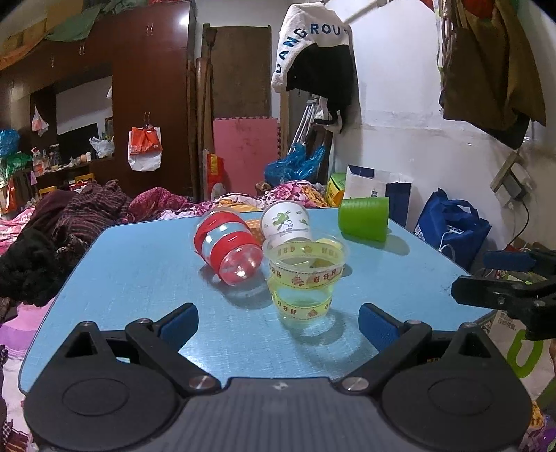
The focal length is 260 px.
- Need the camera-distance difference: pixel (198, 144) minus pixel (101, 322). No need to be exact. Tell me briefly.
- 87 inches more distance.
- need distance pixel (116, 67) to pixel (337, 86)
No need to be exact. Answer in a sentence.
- I get 82 inches.
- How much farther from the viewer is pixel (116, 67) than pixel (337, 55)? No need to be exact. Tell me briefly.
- About 21 inches.
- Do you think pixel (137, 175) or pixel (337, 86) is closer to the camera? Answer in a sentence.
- Pixel (337, 86) is the nearer one.
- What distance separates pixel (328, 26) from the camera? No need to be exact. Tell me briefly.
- Maybe 42 inches.
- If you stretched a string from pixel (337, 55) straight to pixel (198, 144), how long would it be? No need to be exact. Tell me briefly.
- Somewhere around 68 inches.
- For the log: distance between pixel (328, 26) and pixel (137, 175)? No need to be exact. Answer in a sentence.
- I'd say 81 inches.
